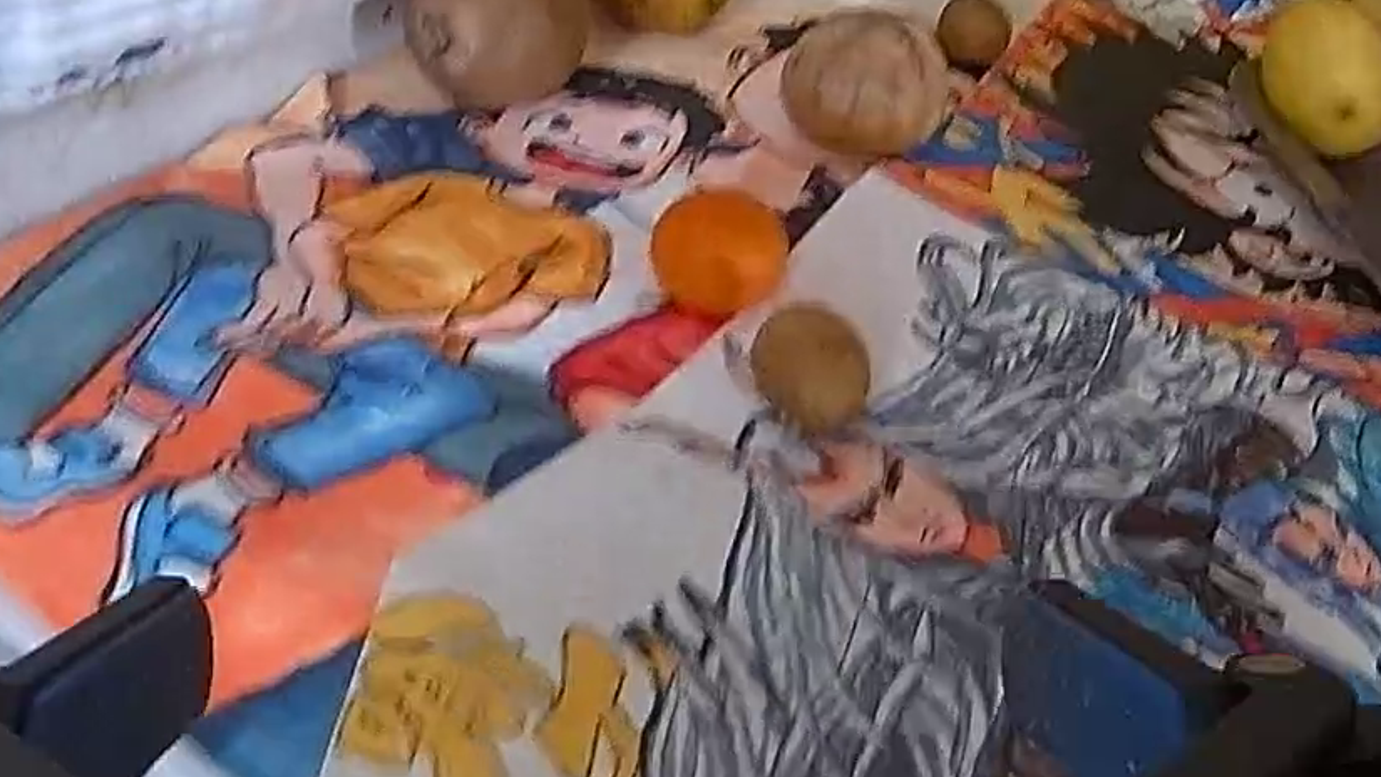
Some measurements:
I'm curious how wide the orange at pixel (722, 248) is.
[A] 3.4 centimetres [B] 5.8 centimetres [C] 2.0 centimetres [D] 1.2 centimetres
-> [A]
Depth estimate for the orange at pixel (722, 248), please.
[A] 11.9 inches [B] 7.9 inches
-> [A]
